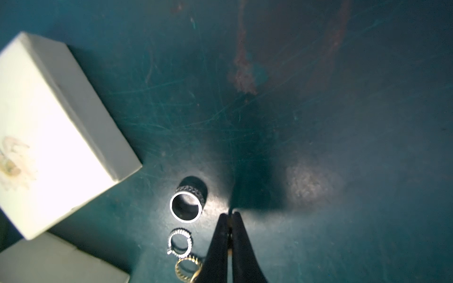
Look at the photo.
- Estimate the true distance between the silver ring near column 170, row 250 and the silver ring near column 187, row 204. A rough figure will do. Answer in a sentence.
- Measured point to point, the silver ring near column 170, row 250 and the silver ring near column 187, row 204 are 40 millimetres apart.
